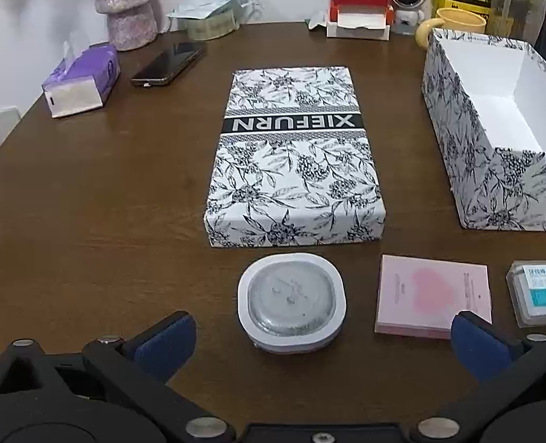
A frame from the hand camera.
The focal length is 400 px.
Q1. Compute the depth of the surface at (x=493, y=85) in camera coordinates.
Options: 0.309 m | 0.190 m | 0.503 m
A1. 0.503 m

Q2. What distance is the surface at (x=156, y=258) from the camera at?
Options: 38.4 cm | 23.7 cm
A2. 38.4 cm

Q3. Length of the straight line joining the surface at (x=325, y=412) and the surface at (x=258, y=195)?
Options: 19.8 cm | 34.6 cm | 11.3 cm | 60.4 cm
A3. 19.8 cm

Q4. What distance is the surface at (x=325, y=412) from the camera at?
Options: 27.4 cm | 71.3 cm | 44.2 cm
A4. 27.4 cm

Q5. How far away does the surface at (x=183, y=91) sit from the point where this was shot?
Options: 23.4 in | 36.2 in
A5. 23.4 in

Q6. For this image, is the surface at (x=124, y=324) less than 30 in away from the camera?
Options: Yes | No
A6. Yes

